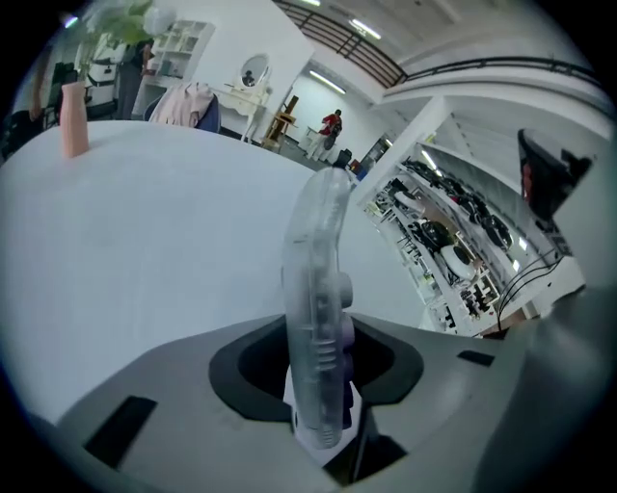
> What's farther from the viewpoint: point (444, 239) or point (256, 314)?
Point (444, 239) is more distant.
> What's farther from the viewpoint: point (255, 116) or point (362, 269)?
Point (255, 116) is more distant.
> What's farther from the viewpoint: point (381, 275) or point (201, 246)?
Point (381, 275) is more distant.
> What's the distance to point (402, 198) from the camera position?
About 145.0 centimetres.
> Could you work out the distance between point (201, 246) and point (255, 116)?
About 287.9 centimetres.
